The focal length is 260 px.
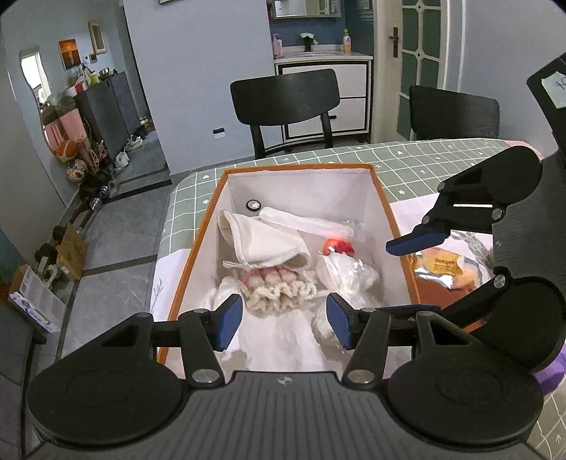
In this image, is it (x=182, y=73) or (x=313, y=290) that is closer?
(x=313, y=290)

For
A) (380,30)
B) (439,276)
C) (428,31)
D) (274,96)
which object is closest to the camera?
(439,276)

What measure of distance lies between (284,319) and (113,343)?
0.255 metres

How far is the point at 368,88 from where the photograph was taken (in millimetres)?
1816

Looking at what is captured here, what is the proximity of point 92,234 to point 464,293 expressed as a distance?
220.3 centimetres

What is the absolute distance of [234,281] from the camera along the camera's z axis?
303mm

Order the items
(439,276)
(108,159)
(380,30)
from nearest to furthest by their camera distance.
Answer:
(439,276), (380,30), (108,159)

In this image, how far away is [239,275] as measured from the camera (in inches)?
12.27

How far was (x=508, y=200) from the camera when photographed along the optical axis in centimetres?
10.5

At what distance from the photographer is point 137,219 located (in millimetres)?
1710

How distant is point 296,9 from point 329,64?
2.206 ft

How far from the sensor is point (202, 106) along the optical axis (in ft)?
5.414

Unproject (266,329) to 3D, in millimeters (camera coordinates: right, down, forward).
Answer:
(-21, 111, 300)

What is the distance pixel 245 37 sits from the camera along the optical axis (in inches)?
53.59

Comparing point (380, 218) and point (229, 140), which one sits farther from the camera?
point (229, 140)

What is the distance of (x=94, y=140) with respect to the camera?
2072 millimetres

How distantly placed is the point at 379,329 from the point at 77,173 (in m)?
2.686

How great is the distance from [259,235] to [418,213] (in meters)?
0.307

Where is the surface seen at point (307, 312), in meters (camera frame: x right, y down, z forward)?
(0.028, 0.090, 0.302)

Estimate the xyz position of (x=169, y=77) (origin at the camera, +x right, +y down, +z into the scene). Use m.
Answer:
(-0.772, -1.066, 1.438)

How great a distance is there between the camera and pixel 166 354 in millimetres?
189

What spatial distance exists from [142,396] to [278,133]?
206.5 centimetres

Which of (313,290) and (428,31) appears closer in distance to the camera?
(313,290)
